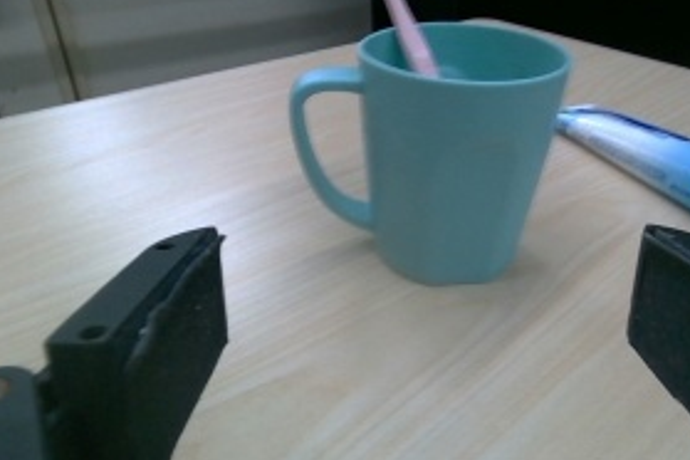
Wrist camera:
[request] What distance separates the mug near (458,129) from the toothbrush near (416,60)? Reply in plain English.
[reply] The toothbrush near (416,60) lies at a distance from the mug near (458,129) of about 5.0 cm.
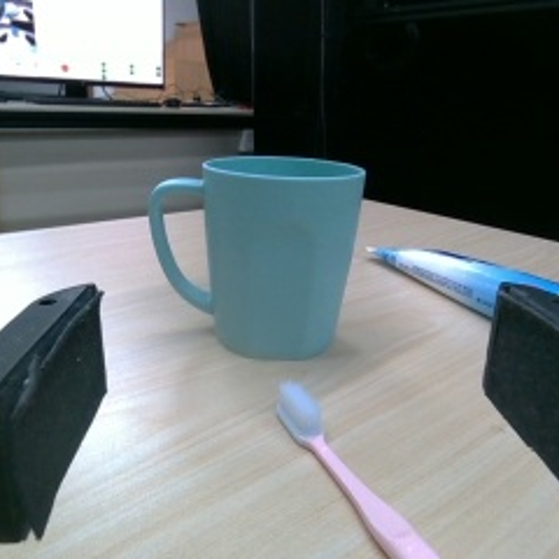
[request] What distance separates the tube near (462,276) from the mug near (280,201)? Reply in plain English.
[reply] The mug near (280,201) lies at a distance from the tube near (462,276) of about 18.8 cm.
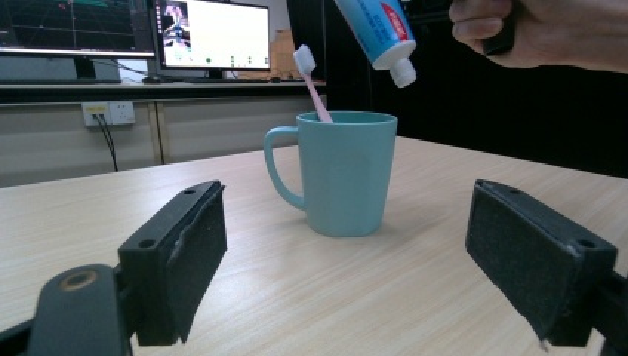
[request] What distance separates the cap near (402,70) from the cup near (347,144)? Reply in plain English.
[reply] The cup near (347,144) lies at a distance from the cap near (402,70) of about 7.8 cm.
